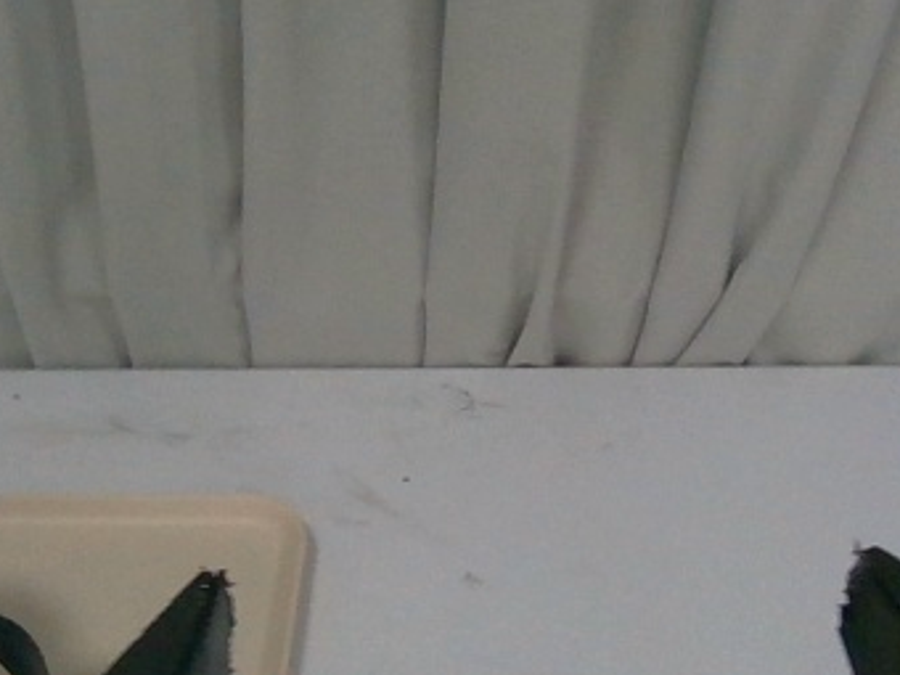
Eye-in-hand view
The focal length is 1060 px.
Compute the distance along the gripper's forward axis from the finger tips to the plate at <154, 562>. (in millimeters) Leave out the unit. 296
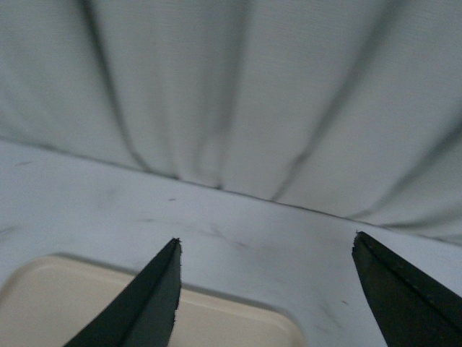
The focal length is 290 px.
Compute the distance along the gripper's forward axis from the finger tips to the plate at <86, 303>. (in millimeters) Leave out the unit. 109
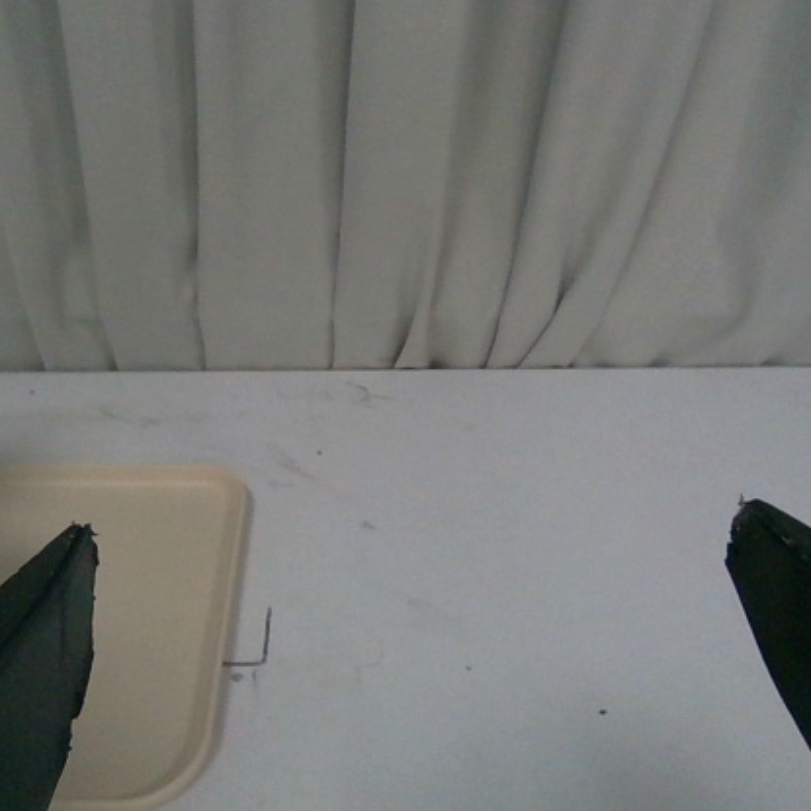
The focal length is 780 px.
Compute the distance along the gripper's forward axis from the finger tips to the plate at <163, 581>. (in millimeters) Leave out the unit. 239
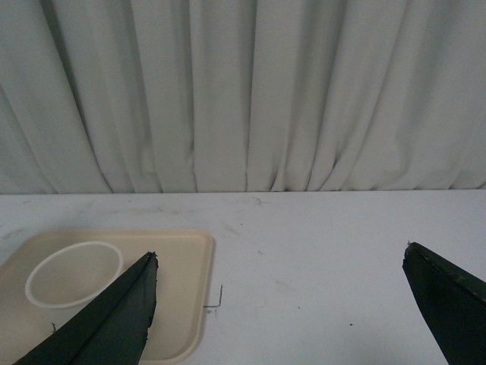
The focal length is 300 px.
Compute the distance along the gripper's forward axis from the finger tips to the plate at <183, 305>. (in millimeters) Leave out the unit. 185
